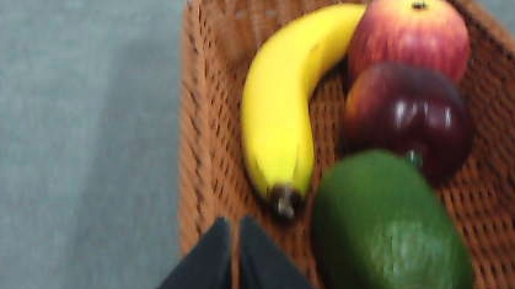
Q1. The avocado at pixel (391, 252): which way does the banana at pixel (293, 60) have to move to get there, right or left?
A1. right

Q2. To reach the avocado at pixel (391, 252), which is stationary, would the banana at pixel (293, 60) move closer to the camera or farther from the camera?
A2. closer

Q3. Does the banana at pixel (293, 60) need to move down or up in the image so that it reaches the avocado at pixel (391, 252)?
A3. down

